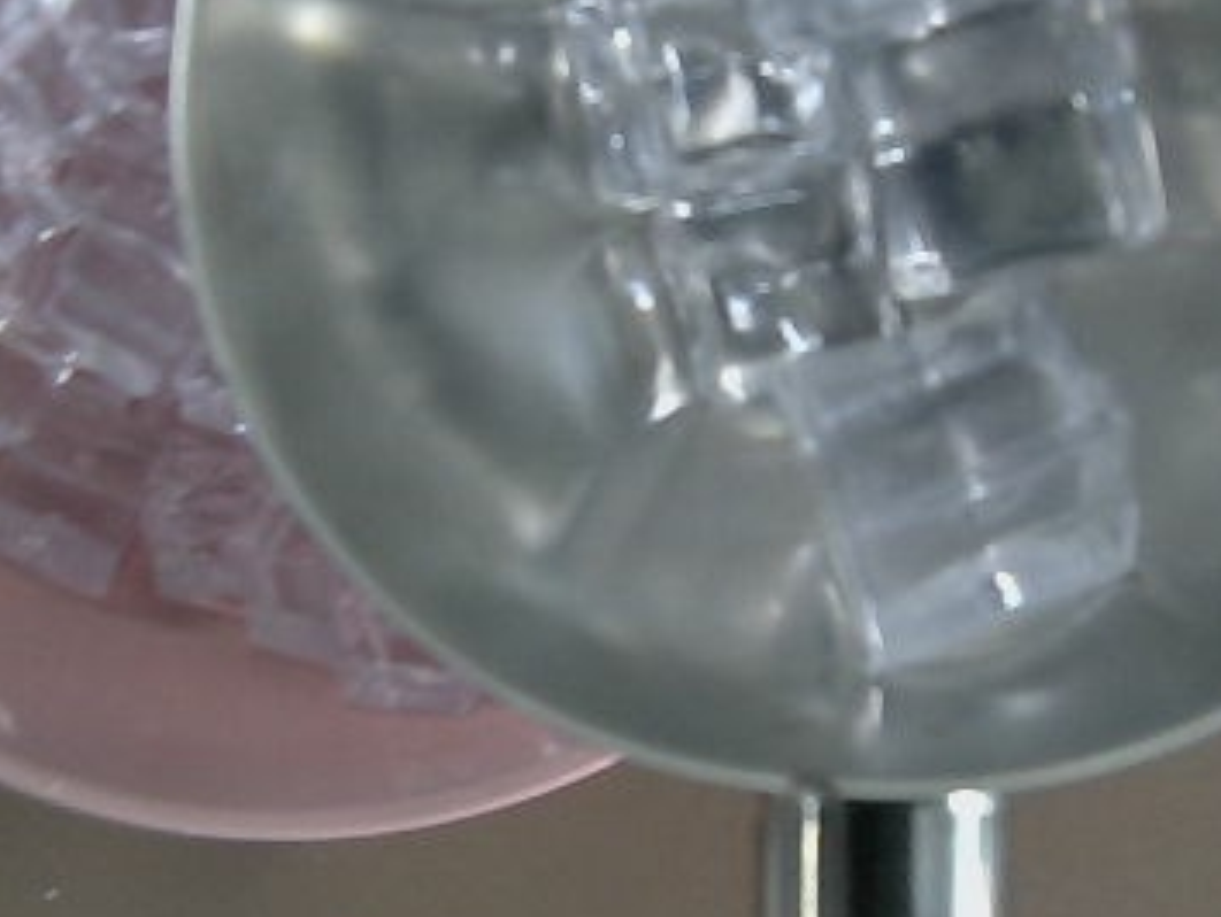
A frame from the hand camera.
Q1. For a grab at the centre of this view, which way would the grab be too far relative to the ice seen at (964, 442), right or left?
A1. Left.

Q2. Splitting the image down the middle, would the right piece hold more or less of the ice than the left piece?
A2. More.

